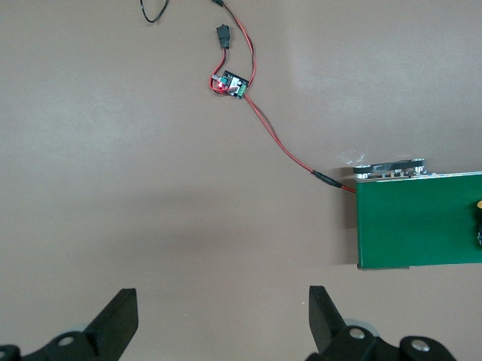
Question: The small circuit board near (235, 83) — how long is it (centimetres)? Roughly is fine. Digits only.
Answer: 5

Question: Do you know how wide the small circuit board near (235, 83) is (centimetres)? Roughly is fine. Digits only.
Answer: 3

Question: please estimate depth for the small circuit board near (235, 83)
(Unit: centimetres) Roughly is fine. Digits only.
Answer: 52

